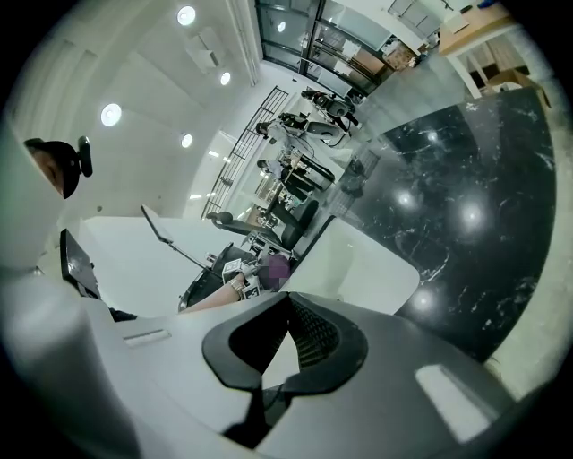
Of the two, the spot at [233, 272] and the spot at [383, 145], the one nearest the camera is the spot at [383, 145].
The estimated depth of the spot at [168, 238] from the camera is 100.4 cm.
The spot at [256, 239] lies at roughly 46.9 cm from the camera.
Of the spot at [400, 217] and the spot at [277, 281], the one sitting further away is the spot at [277, 281].
